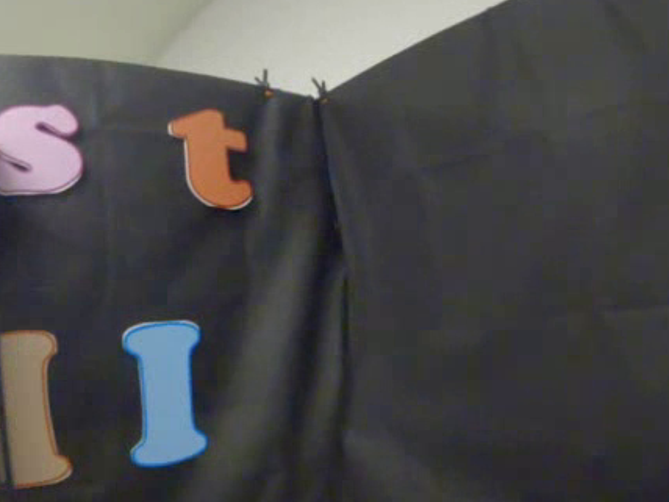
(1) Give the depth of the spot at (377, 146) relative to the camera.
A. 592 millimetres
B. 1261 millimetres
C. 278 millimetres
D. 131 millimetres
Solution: B. 1261 millimetres
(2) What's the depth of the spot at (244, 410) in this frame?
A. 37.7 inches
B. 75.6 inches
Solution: A. 37.7 inches
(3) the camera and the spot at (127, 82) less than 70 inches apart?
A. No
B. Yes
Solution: B. Yes
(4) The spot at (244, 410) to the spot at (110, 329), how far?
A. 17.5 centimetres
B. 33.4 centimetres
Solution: B. 33.4 centimetres
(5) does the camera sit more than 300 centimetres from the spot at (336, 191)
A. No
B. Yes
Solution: A. No
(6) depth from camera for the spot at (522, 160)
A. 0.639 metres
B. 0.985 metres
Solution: B. 0.985 metres
